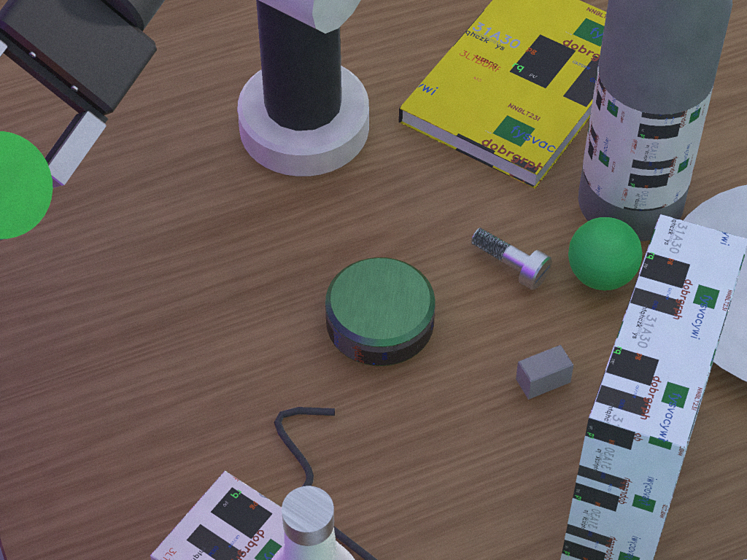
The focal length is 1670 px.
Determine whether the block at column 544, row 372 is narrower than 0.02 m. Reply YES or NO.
NO
